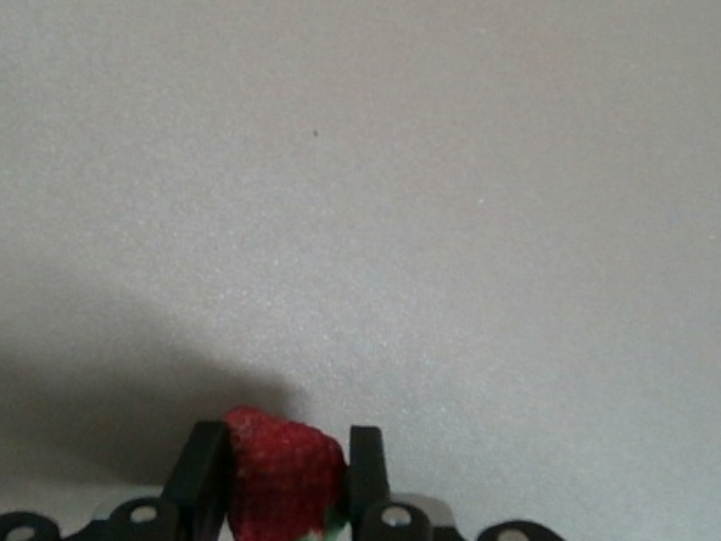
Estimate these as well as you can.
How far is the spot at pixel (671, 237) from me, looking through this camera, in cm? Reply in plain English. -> Relative to the camera, the spot at pixel (671, 237) sits at a depth of 21.6 cm.
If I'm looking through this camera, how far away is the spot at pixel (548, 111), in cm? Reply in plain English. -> The z-distance from the camera to the spot at pixel (548, 111) is 19.0 cm.
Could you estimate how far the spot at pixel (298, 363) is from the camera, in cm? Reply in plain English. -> The distance between the lens and the spot at pixel (298, 363) is 16.6 cm.
